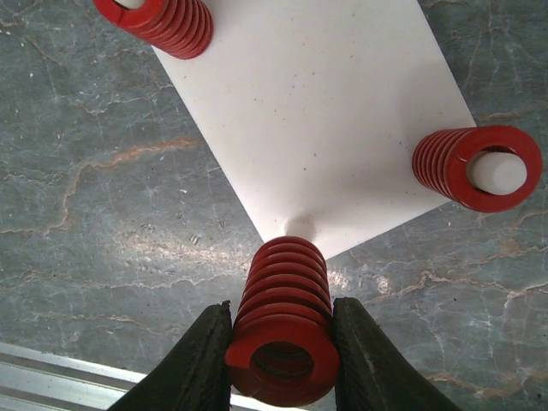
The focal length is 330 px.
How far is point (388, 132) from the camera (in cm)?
16.2
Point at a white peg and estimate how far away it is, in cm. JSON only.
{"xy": [497, 173], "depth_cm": 10.5}
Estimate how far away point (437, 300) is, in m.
0.190
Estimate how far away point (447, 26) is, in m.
0.162
